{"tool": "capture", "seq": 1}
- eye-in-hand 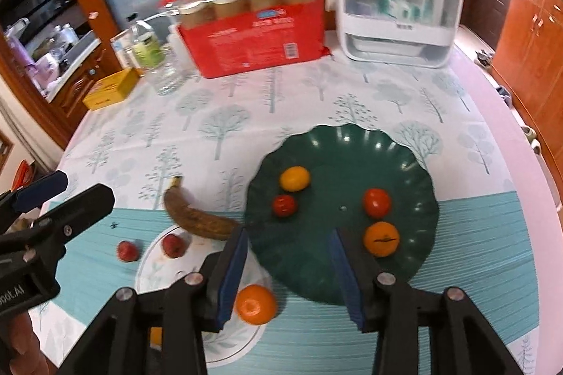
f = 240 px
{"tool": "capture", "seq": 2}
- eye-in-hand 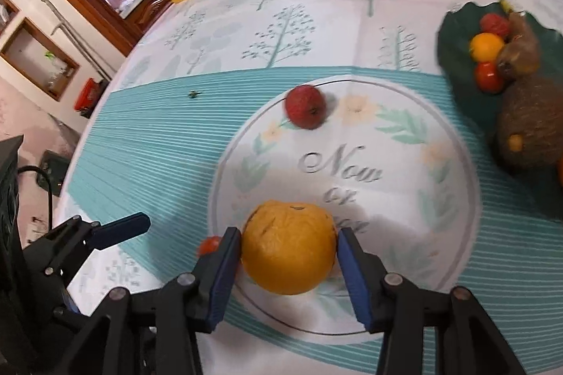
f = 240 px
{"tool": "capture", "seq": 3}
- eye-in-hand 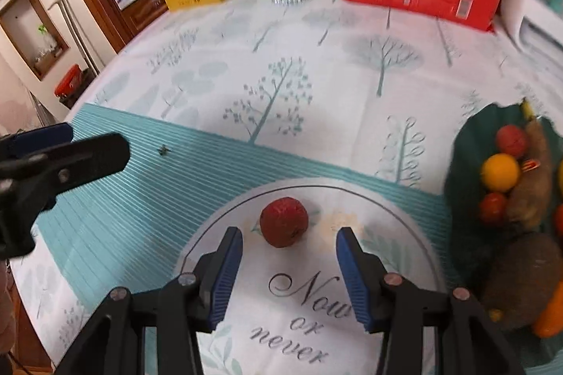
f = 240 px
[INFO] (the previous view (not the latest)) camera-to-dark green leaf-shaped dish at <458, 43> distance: 5.8in
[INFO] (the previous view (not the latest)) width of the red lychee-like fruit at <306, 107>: 1.3in
